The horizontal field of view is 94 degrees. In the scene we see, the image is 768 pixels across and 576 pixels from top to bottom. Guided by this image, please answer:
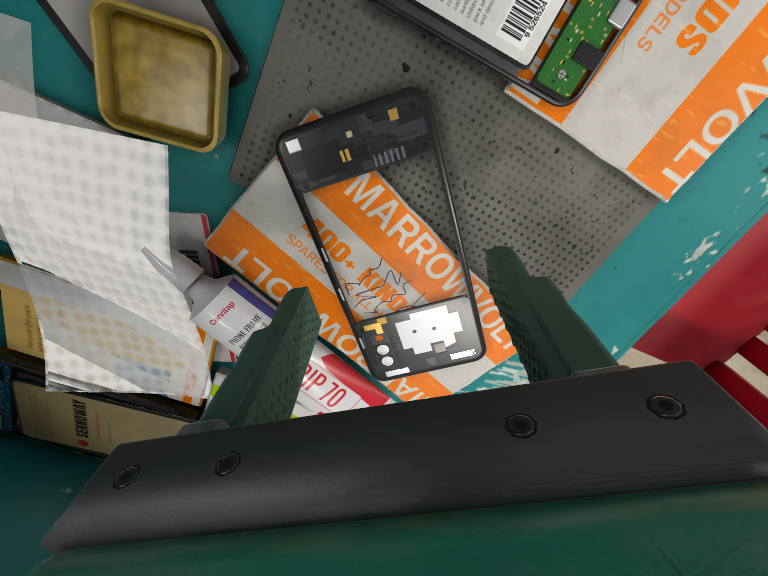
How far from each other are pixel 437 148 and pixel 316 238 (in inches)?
2.90

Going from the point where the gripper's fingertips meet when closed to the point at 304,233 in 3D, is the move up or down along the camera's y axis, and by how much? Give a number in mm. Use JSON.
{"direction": "up", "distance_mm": 29}

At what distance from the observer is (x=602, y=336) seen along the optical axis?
0.723ft

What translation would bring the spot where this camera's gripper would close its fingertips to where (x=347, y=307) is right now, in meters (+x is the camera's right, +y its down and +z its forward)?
(-0.027, 0.011, 0.051)

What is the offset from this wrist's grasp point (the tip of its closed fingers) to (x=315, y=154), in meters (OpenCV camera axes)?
(-0.038, -0.062, 0.013)

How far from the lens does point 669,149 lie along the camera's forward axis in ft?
0.53

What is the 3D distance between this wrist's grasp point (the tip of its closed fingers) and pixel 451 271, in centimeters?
5.3

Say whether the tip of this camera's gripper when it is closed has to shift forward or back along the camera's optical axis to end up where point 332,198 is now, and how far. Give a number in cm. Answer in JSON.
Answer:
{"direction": "forward", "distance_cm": 2.5}

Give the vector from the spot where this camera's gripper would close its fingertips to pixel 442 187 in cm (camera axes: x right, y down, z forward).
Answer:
(2.2, -4.8, 1.9)

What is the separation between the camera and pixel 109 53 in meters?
0.15

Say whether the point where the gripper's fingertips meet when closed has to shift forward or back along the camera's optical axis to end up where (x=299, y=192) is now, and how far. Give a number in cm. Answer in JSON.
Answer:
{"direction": "forward", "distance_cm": 2.1}

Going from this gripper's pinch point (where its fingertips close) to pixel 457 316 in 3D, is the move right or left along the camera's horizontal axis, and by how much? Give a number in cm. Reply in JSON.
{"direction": "right", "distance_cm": 3.6}

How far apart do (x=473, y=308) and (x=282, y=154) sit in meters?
0.13

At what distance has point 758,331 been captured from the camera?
61.8cm

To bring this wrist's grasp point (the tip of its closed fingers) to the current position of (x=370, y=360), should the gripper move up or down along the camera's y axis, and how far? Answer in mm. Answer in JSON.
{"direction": "down", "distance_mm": 45}

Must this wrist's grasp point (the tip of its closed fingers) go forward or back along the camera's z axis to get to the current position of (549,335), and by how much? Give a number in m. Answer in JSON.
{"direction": "back", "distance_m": 0.063}

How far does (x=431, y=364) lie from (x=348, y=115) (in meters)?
0.15

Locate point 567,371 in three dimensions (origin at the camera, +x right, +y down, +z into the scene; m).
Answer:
(0.041, 0.018, 0.079)

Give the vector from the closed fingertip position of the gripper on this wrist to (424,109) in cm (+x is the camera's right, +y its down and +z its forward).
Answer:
(1.2, -7.8, 0.3)

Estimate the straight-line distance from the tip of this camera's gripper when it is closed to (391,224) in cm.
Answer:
4.5
